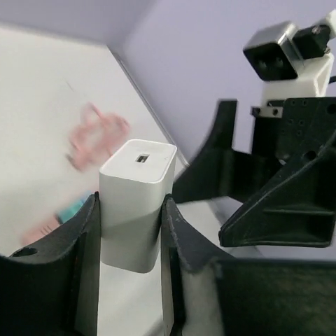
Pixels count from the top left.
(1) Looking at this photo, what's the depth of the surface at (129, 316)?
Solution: 17.2 inches, roughly.
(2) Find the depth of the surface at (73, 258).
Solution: 3.1 inches or so.
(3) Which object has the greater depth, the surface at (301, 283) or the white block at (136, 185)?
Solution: That would be the white block at (136, 185).
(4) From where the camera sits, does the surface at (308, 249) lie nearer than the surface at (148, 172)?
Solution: No.
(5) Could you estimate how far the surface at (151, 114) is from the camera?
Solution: About 33.0 inches.
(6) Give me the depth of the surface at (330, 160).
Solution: The depth is 7.5 inches.
